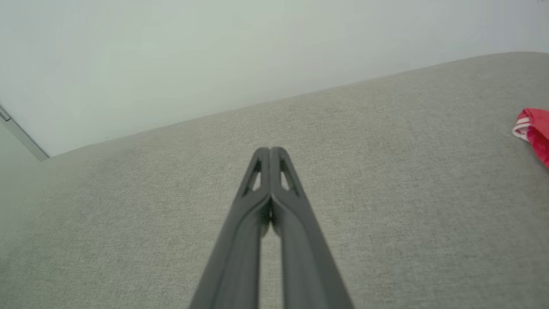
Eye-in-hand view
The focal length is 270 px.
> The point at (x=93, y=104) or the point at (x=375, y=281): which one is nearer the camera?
the point at (x=375, y=281)
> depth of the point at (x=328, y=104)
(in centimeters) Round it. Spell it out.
forty-two centimetres
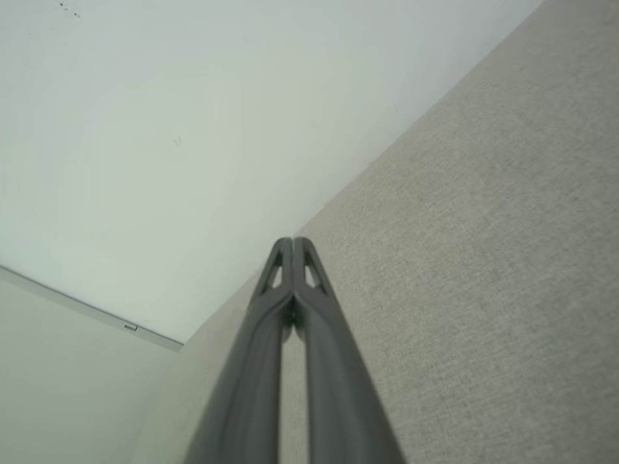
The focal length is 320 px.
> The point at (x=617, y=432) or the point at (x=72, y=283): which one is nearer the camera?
the point at (x=617, y=432)
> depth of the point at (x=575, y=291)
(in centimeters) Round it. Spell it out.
seventeen centimetres
